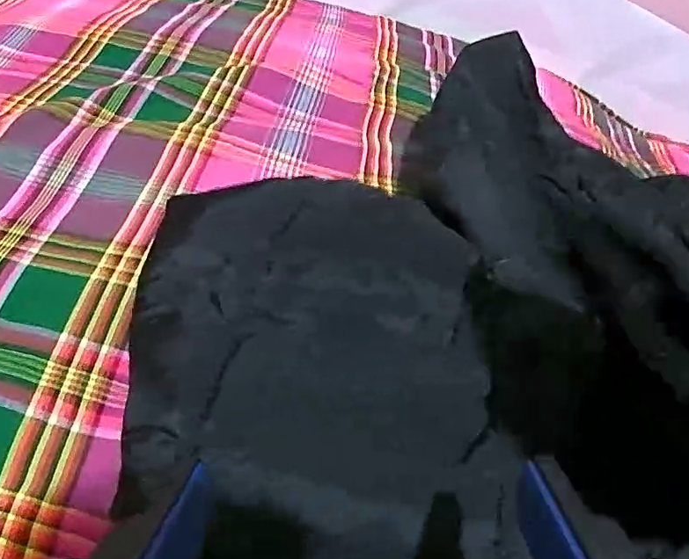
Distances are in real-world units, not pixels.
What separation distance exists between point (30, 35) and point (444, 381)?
46.0 cm

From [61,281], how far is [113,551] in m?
0.192

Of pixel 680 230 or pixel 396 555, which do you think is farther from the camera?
pixel 680 230

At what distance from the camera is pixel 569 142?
44.0cm

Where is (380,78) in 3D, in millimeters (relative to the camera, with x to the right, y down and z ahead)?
(33, -194, 496)

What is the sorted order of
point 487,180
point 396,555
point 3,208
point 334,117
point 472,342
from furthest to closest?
1. point 334,117
2. point 487,180
3. point 3,208
4. point 472,342
5. point 396,555

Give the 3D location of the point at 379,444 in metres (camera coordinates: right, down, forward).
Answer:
(0.011, 0.050, 0.160)

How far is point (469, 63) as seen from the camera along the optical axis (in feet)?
1.206

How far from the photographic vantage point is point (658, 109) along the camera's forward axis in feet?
2.242

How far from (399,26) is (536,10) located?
0.188 m

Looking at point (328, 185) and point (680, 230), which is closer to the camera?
point (328, 185)

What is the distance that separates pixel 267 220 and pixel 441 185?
13.9cm

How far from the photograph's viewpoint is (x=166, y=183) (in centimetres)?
31.2

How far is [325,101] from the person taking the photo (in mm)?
437

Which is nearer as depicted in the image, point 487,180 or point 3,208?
point 3,208

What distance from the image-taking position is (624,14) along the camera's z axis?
604 mm

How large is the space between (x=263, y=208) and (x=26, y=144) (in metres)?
0.201

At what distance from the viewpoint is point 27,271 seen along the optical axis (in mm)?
231

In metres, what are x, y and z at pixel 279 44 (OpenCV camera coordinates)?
(-0.064, -0.228, 0.486)

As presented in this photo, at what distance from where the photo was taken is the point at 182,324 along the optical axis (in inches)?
6.73

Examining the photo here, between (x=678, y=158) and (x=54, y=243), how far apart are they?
751 millimetres

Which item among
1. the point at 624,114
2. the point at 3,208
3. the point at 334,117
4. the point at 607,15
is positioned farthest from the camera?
the point at 624,114

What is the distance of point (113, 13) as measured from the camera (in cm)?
45.6
